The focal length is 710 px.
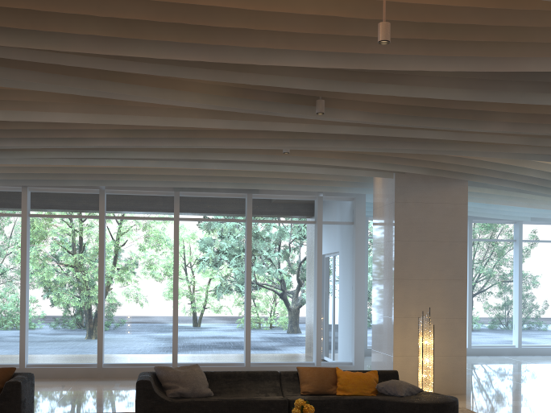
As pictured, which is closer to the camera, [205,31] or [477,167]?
[205,31]

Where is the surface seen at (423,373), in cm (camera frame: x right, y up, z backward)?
(220, -249, -1042)

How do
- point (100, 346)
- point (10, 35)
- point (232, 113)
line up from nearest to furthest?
1. point (10, 35)
2. point (232, 113)
3. point (100, 346)

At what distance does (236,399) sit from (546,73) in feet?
16.6

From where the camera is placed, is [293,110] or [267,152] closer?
[293,110]

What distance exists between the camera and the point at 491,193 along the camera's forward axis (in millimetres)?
14608

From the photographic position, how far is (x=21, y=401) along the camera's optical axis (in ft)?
27.1

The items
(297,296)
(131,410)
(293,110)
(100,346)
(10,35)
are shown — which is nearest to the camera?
(10,35)

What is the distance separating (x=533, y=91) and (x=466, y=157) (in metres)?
4.34

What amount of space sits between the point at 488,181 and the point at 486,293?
23.9 feet

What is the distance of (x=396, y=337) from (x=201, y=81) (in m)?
6.14

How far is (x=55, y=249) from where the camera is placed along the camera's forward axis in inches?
525

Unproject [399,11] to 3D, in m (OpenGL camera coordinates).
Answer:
(0.93, 1.45, -5.53)

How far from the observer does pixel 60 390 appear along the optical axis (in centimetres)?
1148

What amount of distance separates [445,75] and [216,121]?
2.67m

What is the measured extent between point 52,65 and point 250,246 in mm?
7647

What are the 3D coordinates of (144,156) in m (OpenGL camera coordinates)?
(-1.82, 0.68, -10.06)

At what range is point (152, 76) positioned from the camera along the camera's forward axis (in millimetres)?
6801

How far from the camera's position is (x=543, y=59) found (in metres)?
5.90

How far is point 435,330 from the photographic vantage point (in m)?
11.5

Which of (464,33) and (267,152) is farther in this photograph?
(267,152)

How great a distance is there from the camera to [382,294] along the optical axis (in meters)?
12.1

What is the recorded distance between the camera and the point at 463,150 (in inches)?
378
